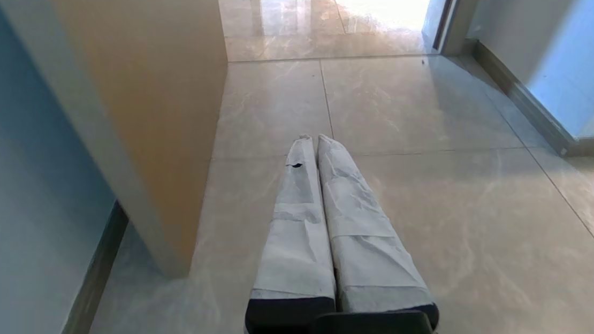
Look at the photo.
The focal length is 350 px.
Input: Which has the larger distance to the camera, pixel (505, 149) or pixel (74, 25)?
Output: Pixel (505, 149)
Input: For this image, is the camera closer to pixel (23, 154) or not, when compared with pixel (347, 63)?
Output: Yes
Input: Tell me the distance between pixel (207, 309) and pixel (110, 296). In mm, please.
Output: Roughly 232mm
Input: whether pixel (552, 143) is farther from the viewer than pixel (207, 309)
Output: Yes
